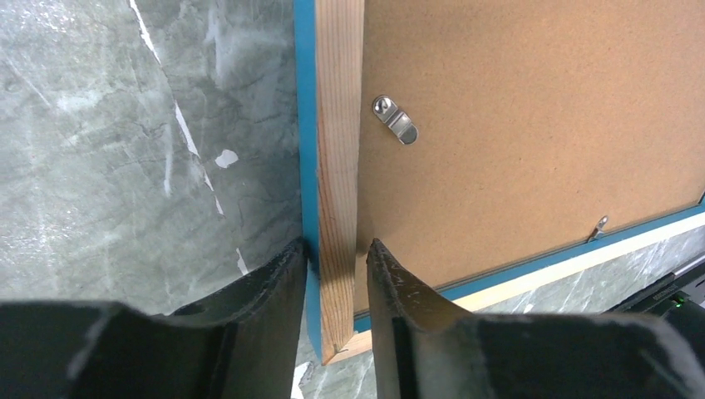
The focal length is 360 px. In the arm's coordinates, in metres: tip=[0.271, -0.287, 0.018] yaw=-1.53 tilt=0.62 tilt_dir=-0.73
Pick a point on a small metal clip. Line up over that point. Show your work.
Small metal clip: pixel (392, 116)
Going straight down, the gripper lands at: (336, 243)
Offset right in the picture ≈ 0.021 m
Offset up in the picture ≈ 0.051 m
Picture right, in the arm's axes = (cos(yaw), sin(yaw)) = (cos(-1.53), sin(-1.53)) = (0.041, -0.999)
Picture up, in the arm's axes = (-sin(yaw), cos(yaw)) = (0.999, 0.041)
Move = offset right × picture right + offset up × picture up = 0.021 × (0.041, -0.999) + 0.051 × (0.999, 0.041) = (0.052, -0.019) m
Goal = tip + move = (0.271, -0.287) + (0.052, -0.019) = (0.323, -0.306) m
Distance to move = √(0.052² + (-0.019)²) = 0.055 m
Lined up to begin with (within 0.02 m)? 0.055 ≥ 0.02, so no
